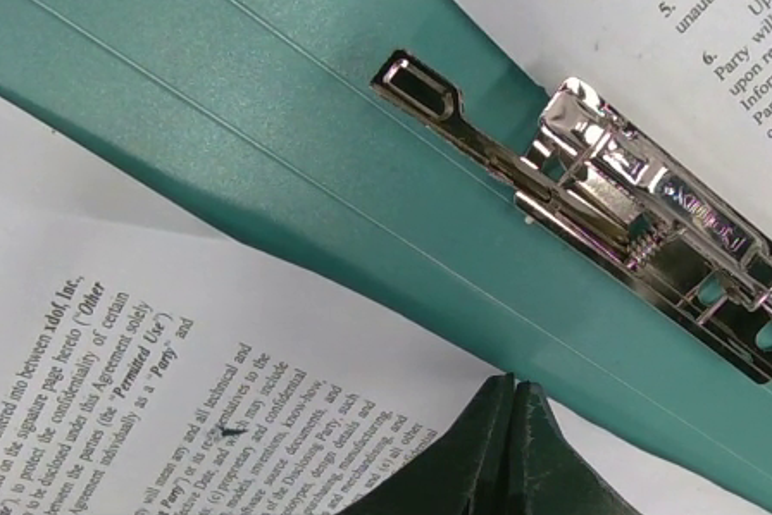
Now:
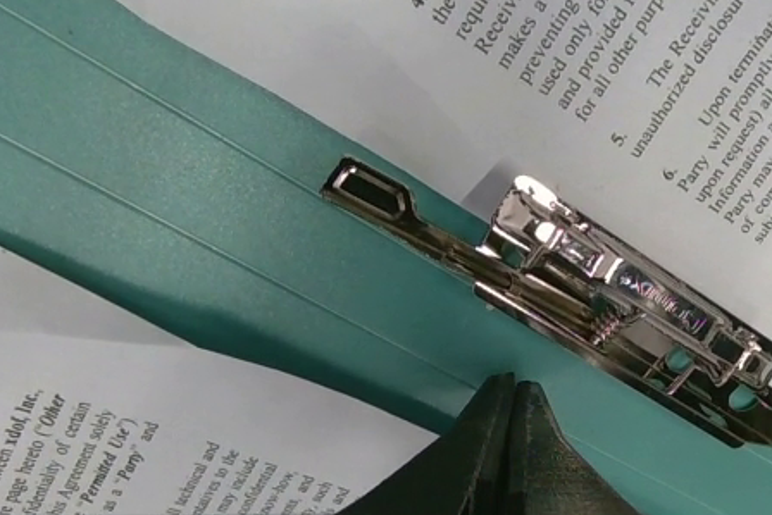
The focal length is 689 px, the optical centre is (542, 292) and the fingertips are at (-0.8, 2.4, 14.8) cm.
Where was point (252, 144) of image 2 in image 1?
[302, 37]
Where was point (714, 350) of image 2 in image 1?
[750, 272]
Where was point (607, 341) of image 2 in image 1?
[641, 266]
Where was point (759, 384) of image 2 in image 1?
out of view
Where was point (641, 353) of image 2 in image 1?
[673, 283]
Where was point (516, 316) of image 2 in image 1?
[554, 229]
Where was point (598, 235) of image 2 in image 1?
[644, 143]
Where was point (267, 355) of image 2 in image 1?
[307, 257]
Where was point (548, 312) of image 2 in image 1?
[586, 231]
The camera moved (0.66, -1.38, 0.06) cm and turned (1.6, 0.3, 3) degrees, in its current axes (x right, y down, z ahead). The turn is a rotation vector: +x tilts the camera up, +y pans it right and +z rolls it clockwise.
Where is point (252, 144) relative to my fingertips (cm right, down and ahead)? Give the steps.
Same point in image 1: (302, 37)
Lens distortion: small
With the camera's turn undone = (302, 37) rotated by (-1.6, -0.3, -3) degrees = (288, 71)
Shift in y = 71 − 144 = -73 px
Pixels from centre = 71 − 292 = -221 px
Depth = (focal length × move down − pixels from centre × move ahead) ÷ shift = (689 × (-1.38) − (-221) × 0.06) ÷ (-73) = (-950.82 − (-13.26)) ÷ (-73) = -937.56 ÷ (-73) = 12.8 cm
Right of the camera = (x − centre x) × depth ÷ focal length = (252 − 542) × 12.8 ÷ 689 = -5.4 cm
Down from the camera = (y − centre y) × depth ÷ focal length = (144 − 292) × 12.8 ÷ 689 = -2.7 cm
Offset = (right, down, depth) − fingertips = (-5.4, -2.7, 12.8) − (-0.8, 2.4, 14.8) = (-4.6, -5.1, -2.0) cm
Is that point where the fingertips would close? no
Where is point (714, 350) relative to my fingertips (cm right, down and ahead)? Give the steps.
Same point in image 1: (750, 272)
Lens distortion: small
With the camera's turn undone = (750, 272) rotated by (-1.6, -0.3, -3) degrees = (745, 281)
Shift in y = 281 − 350 = -69 px
Pixels from centre = 281 − 292 = -11 px
Depth = (focal length × move down − pixels from centre × move ahead) ÷ shift = (689 × (-1.38) − (-11) × 0.06) ÷ (-69) = (-950.82 − (-0.66)) ÷ (-69) = -950.16 ÷ (-69) = 13.8 cm
Right of the camera = (x − centre x) × depth ÷ focal length = (714 − 542) × 13.8 ÷ 689 = 3.4 cm
Down from the camera = (y − centre y) × depth ÷ focal length = (350 − 292) × 13.8 ÷ 689 = 1.2 cm
Offset = (right, down, depth) − fingertips = (3.4, 1.2, 13.8) − (-0.8, 2.4, 14.8) = (4.2, -1.2, -1.0) cm
Is that point where the fingertips would close? maybe
